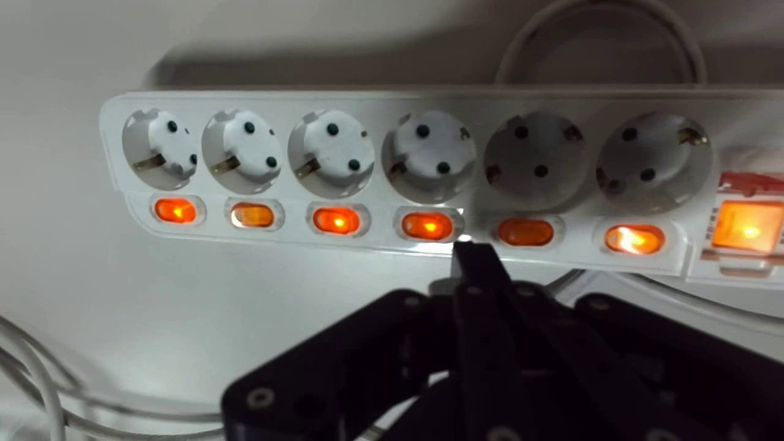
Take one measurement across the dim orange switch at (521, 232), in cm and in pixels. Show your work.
Real size ≈ 2.3 cm
Edges: (497, 232), (554, 232)
Size in pixels = 554 − 497 = 57 px
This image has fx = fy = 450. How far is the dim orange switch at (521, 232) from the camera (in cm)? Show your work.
Distance from the camera = focal length × real size ÷ size in pixels = 450 × 2.3 ÷ 57 = 18.2 cm
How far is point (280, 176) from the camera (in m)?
0.201
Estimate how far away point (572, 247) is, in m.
0.188
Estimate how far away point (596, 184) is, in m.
0.176
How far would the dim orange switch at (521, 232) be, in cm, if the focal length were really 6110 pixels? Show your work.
Distance from the camera = focal length × real size ÷ size in pixels = 6110 × 2.3 ÷ 57 = 246.5 cm
